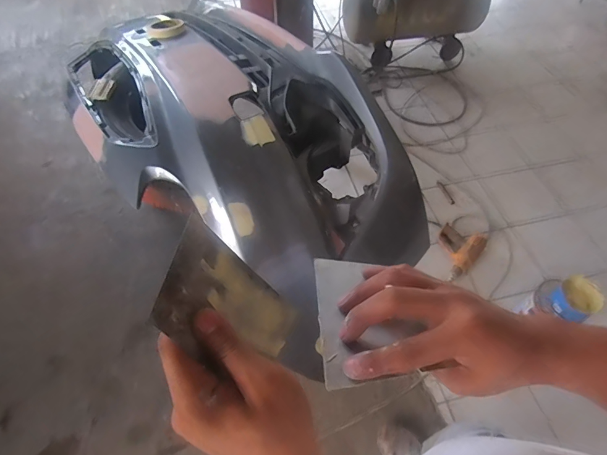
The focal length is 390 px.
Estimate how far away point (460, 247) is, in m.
1.617
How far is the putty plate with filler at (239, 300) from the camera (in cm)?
28.3
